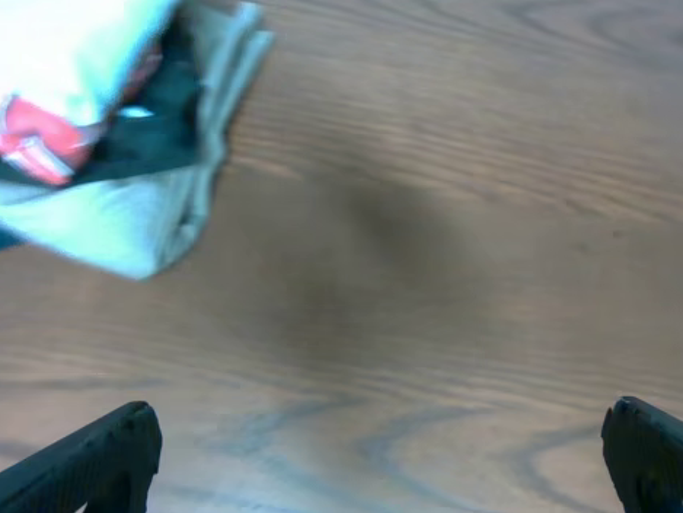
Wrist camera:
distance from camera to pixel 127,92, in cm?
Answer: 33.4 cm.
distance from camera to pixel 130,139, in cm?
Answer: 32.7 cm.
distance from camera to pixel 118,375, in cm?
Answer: 35.6 cm.
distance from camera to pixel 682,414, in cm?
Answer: 35.5 cm.
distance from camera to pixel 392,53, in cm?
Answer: 47.9 cm.
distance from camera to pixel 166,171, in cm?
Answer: 35.4 cm.
